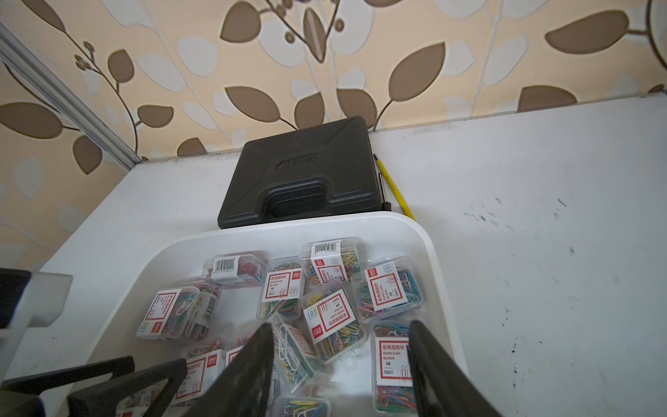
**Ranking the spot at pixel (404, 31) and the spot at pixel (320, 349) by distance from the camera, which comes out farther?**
spot at pixel (404, 31)

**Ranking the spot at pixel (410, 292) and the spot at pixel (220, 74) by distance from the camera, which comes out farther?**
spot at pixel (220, 74)

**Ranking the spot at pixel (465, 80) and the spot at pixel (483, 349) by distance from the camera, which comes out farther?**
spot at pixel (465, 80)

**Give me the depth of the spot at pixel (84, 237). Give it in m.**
0.49

